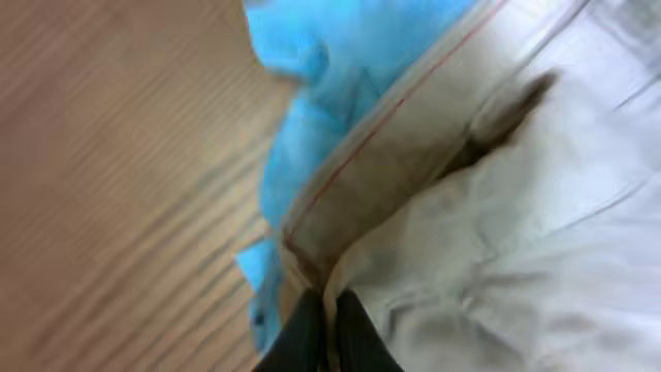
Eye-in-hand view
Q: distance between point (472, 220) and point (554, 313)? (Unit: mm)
around 67mm

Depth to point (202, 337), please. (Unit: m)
around 0.167m

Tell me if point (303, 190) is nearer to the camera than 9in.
yes

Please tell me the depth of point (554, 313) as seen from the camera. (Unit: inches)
around 6.3in

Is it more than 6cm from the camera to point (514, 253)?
yes

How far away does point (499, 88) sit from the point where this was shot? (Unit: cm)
around 14.6cm

